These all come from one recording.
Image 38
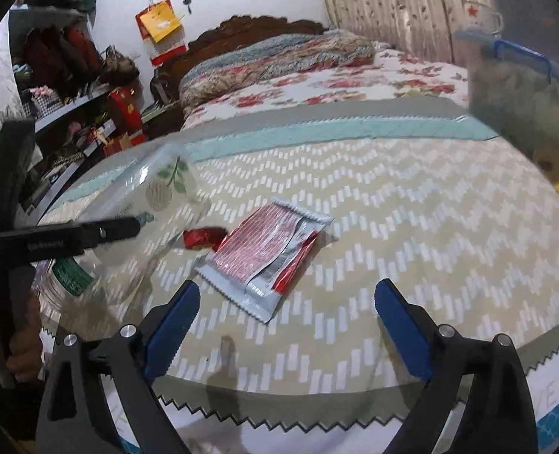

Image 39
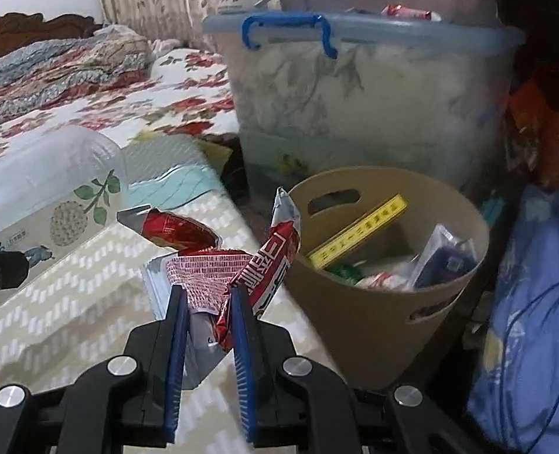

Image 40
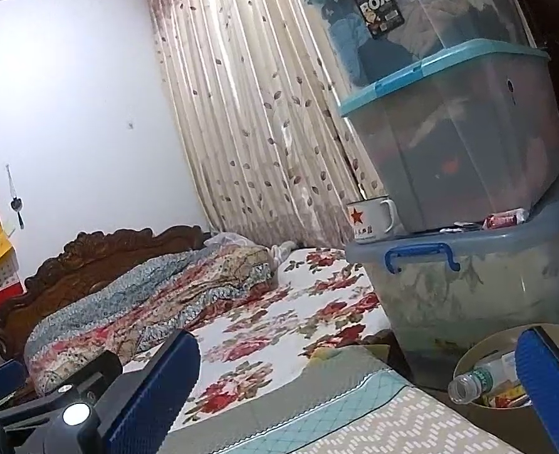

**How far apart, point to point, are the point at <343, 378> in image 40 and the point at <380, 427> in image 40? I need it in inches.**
7.0

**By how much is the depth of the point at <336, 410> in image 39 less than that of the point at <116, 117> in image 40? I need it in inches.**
98.4

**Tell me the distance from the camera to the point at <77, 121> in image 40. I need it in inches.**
94.9

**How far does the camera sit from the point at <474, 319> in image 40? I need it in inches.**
24.7

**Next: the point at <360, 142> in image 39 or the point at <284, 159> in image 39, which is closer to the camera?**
point at <360, 142> in image 39

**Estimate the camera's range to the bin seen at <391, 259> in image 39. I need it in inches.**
17.2

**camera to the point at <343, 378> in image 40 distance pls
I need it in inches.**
25.3

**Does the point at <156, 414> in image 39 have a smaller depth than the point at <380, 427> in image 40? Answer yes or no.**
Yes.

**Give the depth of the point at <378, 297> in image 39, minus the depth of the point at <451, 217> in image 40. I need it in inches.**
-16.4

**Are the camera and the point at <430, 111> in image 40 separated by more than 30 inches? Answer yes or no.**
No.

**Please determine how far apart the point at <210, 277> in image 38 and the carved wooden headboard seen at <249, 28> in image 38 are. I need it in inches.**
93.5

